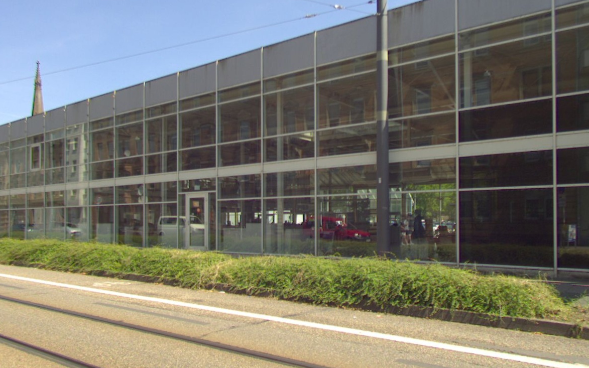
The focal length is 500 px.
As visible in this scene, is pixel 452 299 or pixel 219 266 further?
pixel 219 266

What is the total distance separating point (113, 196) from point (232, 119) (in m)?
6.91

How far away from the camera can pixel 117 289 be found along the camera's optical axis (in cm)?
1090

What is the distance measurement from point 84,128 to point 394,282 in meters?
21.6

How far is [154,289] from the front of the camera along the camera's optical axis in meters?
11.3

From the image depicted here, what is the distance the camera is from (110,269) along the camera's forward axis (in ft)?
44.3

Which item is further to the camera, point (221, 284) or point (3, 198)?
point (3, 198)

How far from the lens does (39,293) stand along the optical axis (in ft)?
33.1

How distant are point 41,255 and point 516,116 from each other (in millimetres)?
21968

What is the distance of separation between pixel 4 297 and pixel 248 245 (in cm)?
954

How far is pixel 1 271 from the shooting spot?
1531 cm

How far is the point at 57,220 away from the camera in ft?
85.0

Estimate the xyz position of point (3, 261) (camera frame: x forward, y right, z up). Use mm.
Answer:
(17231, -10438, -2684)

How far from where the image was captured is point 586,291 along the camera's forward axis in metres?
9.68

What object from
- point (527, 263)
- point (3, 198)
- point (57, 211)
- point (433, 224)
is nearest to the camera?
point (527, 263)

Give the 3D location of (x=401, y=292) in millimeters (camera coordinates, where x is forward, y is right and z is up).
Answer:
(8175, 1726, -1721)

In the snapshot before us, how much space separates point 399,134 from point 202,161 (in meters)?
14.0

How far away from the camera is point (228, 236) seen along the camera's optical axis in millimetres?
18862

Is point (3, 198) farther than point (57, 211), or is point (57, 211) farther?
point (3, 198)

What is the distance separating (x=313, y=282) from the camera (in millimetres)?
9397

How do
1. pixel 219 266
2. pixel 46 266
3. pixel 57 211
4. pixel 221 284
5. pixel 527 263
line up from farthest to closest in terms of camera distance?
pixel 57 211 → pixel 46 266 → pixel 527 263 → pixel 219 266 → pixel 221 284

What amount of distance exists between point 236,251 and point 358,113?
9.51 metres

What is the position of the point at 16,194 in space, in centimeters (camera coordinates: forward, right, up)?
(2776, -1593, -53)
